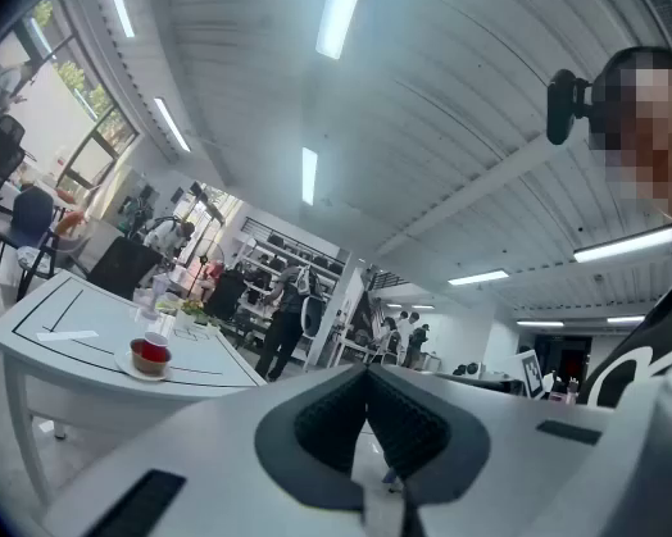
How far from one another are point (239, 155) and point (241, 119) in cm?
88.1

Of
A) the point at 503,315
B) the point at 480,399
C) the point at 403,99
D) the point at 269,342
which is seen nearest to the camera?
the point at 480,399

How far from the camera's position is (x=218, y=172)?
11.379 ft

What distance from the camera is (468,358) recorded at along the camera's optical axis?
3.637 meters

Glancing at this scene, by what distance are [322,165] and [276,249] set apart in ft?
5.993

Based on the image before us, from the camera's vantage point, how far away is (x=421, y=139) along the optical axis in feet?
5.096

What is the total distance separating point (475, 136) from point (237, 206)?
4.835m

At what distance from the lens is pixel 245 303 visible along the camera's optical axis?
3.349 meters

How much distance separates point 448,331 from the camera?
14.061 feet

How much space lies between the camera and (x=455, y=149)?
4.786 feet

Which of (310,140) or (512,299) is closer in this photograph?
(310,140)

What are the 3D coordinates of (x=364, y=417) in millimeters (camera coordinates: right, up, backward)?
(15, -87, -96)

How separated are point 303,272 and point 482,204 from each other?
223.3cm

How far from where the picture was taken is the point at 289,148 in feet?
7.917

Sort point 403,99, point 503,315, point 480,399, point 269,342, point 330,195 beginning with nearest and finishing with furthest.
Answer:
point 480,399, point 403,99, point 269,342, point 330,195, point 503,315

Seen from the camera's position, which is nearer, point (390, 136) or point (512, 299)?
point (390, 136)

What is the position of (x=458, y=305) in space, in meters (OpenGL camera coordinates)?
(3.131, -0.968, -4.358)

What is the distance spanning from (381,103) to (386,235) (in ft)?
7.328

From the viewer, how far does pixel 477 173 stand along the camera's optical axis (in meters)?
1.553

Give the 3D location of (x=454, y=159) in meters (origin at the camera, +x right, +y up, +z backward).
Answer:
(1.142, 1.099, -1.562)

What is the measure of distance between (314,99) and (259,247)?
114.20 inches

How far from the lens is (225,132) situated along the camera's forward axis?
254.8 cm
